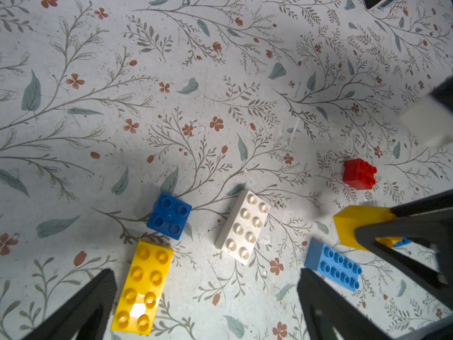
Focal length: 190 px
One statement says the long yellow brick at (142, 288) is right of the image centre; another says it is left. Which should be rejected, the second or the first?

The first

If this image were a map with north pointing down, which of the long yellow brick at (142, 288) or the dark-blue square brick at (168, 215) would lie further north?

The long yellow brick

